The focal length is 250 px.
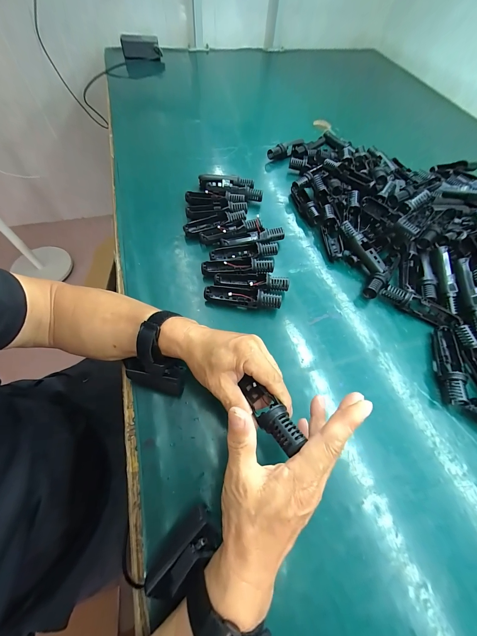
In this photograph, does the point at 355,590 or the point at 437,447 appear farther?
the point at 437,447

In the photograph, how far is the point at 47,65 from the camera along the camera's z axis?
3.168 feet

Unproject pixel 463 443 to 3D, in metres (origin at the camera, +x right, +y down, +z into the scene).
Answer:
(0.294, 0.163, 0.320)

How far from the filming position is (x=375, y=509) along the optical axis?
278mm

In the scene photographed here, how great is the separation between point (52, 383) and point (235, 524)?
44.4 cm

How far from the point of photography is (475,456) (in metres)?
0.314

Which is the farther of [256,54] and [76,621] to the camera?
[256,54]

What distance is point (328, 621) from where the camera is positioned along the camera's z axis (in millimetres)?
232

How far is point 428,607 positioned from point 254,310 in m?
0.374

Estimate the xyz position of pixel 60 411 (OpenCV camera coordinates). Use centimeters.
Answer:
(-29.7, 15.7, 41.0)

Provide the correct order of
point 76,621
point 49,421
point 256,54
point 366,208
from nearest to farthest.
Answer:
point 49,421
point 366,208
point 76,621
point 256,54

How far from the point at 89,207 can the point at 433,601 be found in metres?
1.935

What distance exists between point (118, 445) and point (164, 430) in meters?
0.222

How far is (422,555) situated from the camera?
0.260 metres

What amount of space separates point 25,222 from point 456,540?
6.807 ft

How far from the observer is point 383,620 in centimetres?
23.5

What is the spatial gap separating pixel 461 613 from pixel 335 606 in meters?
0.123

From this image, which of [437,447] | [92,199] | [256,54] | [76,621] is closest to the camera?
[437,447]

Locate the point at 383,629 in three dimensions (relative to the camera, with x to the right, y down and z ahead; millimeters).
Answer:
(136, 294, 232)

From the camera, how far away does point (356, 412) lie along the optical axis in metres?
0.204

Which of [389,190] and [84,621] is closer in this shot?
[389,190]

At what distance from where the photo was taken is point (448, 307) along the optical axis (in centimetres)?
40.6

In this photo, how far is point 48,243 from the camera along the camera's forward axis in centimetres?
158.8
